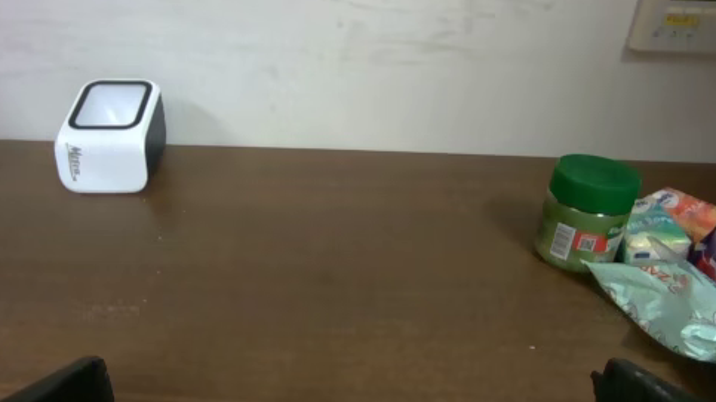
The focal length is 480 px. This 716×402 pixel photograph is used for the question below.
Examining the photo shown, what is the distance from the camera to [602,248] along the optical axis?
39.5 centimetres

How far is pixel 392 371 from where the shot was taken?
1.023 feet

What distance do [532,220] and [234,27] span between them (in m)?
0.397

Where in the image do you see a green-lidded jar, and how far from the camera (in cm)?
(587,209), 38.2 cm

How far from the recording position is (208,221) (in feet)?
1.518

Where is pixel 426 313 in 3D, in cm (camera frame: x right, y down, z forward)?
(5.1, 8.5, 36.2)

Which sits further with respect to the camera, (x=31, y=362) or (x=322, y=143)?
(x=322, y=143)

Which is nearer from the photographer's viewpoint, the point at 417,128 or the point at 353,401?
the point at 353,401

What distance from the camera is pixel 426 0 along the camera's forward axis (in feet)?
1.800

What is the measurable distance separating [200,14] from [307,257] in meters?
0.328

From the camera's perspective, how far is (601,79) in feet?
1.926

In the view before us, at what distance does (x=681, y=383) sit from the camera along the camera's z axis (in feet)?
1.026

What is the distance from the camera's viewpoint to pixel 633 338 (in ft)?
1.136

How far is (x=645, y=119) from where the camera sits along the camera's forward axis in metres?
0.609

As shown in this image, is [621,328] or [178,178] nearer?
[621,328]

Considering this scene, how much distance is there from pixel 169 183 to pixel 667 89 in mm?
602

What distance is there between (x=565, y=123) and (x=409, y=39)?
0.744 feet

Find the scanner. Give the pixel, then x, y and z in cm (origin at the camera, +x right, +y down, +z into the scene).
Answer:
(108, 135), at (-25.2, -6.6, 48.1)

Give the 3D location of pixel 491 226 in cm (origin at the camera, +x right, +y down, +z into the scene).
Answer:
(13.2, 2.5, 47.8)

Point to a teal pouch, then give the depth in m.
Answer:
(663,306), 0.341 m
